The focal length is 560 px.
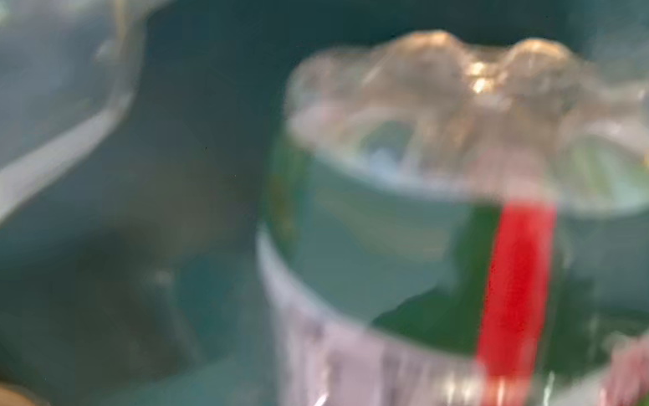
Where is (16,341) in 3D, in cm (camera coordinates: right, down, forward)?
(-6.5, 2.7, 15.7)

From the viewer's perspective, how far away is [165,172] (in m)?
0.128

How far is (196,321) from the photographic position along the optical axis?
0.476 feet

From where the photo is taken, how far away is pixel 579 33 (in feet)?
0.316

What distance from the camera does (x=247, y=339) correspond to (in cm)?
14.5

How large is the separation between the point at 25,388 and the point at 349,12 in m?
0.115

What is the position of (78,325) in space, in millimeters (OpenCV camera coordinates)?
(-51, 24, 151)

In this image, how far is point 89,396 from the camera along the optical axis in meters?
0.161

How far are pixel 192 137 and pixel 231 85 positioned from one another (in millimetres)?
13

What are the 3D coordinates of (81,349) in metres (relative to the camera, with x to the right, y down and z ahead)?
(-0.051, 0.029, 0.155)

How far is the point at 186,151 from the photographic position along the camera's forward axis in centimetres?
12.5

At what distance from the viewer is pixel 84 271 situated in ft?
0.473

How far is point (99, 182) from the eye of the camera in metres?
0.133

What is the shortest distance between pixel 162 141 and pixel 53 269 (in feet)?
0.130

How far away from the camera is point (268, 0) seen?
10.7 cm
